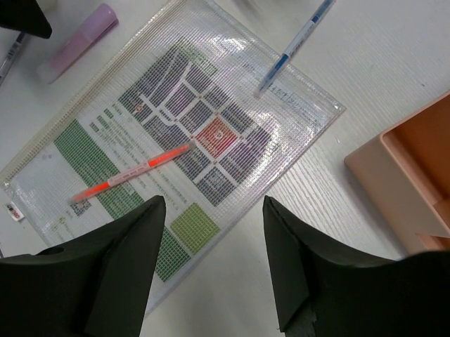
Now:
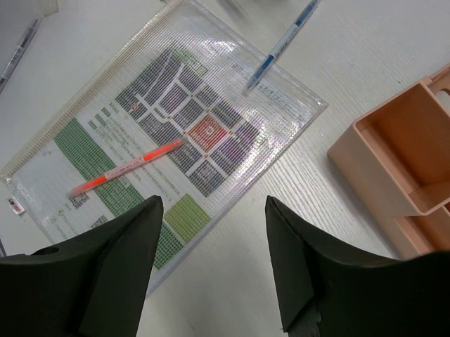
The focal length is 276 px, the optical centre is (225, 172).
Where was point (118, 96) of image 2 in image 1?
[121, 96]
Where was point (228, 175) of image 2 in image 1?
[238, 183]
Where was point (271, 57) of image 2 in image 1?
[285, 56]
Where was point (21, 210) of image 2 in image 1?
[20, 216]
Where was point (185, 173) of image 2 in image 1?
[192, 180]
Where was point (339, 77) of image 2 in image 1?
[358, 79]
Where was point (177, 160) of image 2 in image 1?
[184, 166]
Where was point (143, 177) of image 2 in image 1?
[148, 184]
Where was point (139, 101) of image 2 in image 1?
[144, 102]
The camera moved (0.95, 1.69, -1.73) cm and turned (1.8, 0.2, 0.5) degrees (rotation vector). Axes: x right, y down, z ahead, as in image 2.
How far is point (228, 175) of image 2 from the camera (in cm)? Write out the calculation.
Same point in image 1: (238, 183)
Lens distortion: small
With the camera's turn undone = (238, 183) rotated by (-1.8, -0.2, -0.5) degrees = (237, 192)
Parallax in y = 192 - 175 = 17 px
Pixels from centre = 192 - 172 = 20 px
Depth = (focal length × move down - pixels from centre × move ahead) / parallax = (276 × 1.69 - 20 × (-1.73)) / 17 = (466.44 - (-34.6)) / 17 = 501.04 / 17 = 29.5 cm
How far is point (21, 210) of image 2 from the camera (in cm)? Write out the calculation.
Same point in image 1: (20, 216)
Lens distortion: small
With the camera's turn undone = (20, 216) rotated by (-1.8, -0.2, -0.5) degrees = (18, 227)
Parallax in y = 227 - 210 = 17 px
Pixels from centre = 227 - 172 = 55 px
Depth = (focal length × move down - pixels from centre × move ahead) / parallax = (276 × 1.69 - 55 × (-1.73)) / 17 = (466.44 - (-95.15)) / 17 = 561.59 / 17 = 33.0 cm
